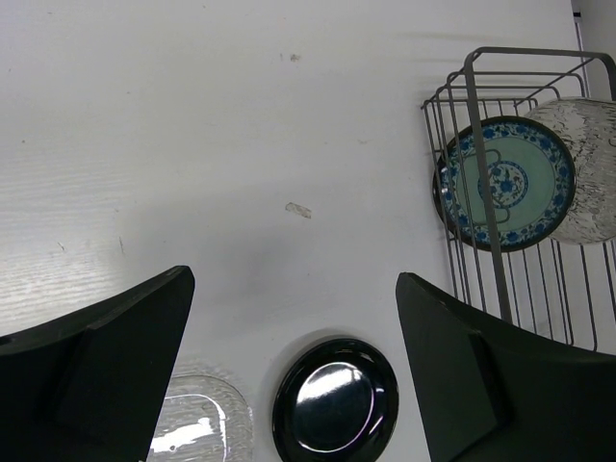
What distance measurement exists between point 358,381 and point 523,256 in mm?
311

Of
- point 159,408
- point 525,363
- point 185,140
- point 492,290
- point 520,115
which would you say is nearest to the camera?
point 525,363

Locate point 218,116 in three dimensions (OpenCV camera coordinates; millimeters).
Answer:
(-88, -117, 374)

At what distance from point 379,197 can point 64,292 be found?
1.088ft

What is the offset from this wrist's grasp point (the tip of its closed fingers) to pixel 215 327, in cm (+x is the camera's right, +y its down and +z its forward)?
(-8.3, 7.3, 21.5)

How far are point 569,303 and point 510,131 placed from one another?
0.333 m

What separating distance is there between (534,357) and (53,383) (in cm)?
8.8

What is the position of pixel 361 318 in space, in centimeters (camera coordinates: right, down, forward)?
(6.1, 9.5, 43.0)

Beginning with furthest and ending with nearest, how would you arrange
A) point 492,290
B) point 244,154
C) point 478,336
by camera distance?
point 492,290
point 244,154
point 478,336

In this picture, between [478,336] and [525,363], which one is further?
[478,336]

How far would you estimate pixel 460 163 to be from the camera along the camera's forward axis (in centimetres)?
41.6

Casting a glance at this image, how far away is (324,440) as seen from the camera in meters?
0.398

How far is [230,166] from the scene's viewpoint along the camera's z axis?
37.7cm

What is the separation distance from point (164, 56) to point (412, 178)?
0.305 meters

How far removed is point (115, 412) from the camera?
0.094m

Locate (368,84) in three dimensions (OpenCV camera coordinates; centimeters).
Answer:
(7.2, -17.9, 44.8)

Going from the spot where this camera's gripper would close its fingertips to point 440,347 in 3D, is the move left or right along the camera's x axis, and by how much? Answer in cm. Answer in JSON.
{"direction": "right", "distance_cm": 4.1}

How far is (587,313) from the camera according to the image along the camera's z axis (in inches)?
23.50

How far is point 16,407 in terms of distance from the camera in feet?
0.205

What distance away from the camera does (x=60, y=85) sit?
1.050 ft

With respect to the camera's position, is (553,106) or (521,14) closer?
(553,106)

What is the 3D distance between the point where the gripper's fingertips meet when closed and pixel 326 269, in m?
0.268

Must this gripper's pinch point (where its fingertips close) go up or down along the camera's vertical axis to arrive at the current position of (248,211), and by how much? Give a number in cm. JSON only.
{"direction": "up", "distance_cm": 4.0}

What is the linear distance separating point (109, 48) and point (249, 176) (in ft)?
0.554

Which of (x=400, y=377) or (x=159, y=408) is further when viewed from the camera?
(x=400, y=377)

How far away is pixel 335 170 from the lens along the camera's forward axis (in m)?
0.425

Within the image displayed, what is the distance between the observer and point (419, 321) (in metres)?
0.119
